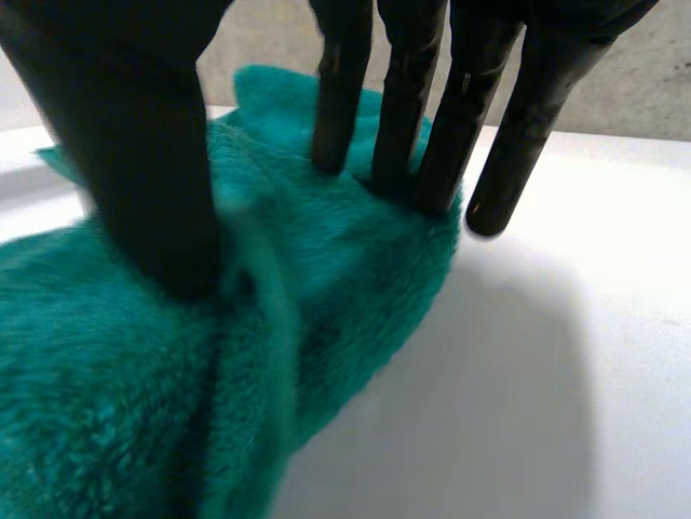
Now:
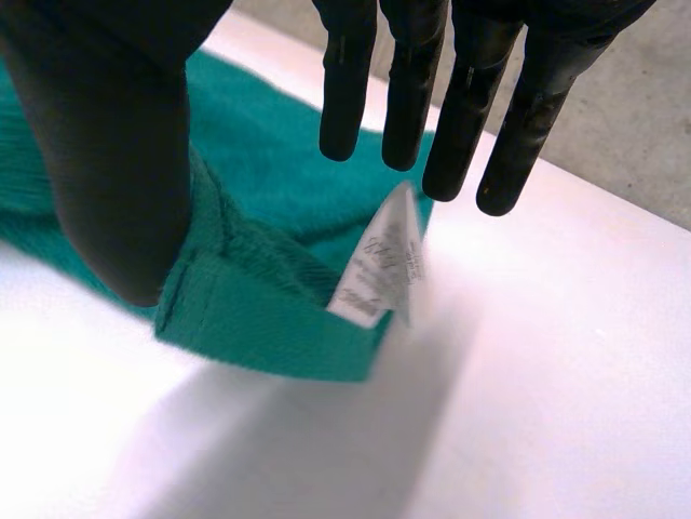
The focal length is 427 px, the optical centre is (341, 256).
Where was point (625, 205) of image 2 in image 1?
out of view
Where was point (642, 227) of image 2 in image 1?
out of view
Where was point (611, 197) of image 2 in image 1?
out of view
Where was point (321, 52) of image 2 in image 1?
hidden
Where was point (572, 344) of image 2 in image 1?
out of view
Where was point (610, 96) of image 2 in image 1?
out of view
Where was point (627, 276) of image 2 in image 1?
out of view
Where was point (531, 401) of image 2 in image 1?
out of view
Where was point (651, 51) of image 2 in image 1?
out of view
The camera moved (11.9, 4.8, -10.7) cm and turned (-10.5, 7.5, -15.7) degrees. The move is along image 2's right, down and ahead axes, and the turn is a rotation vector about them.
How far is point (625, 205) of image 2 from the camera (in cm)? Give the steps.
Same point in image 1: out of view, so can't triangulate
Depth ≈ 54.6 cm
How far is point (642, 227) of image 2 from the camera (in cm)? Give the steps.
Same point in image 1: out of view, so can't triangulate
Depth ≈ 51.3 cm
